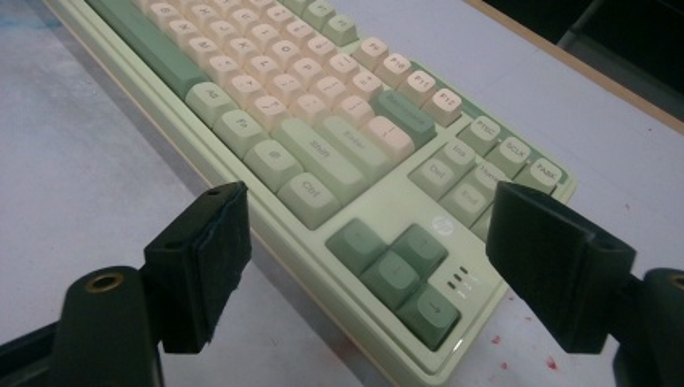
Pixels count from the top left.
The Ctrl key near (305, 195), when compared with the long green spacebar in the photo, sits on the right.
Since the keyboard near (297, 110) won't move, the long green spacebar must go to the right in the image to meet it.
